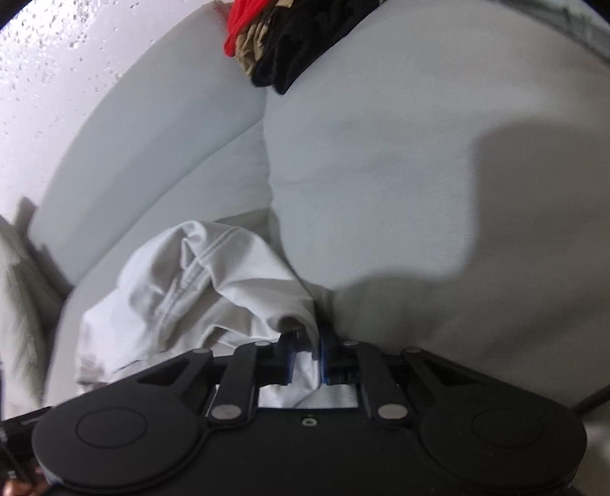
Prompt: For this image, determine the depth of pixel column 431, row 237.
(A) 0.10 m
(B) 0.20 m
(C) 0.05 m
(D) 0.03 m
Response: (A)

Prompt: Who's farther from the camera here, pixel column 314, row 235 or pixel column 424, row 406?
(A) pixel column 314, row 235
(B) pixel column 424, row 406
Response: (A)

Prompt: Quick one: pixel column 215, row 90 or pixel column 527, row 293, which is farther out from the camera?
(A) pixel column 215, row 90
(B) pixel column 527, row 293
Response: (A)

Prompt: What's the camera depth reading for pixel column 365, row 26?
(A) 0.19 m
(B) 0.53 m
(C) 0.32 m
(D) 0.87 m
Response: (A)

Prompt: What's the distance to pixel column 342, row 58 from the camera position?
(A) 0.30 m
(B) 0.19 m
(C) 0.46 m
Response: (B)

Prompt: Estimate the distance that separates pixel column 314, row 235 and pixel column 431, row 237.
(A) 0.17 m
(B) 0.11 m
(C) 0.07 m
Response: (C)

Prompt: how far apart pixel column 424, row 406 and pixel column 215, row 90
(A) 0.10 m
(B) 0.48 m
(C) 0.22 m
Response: (B)

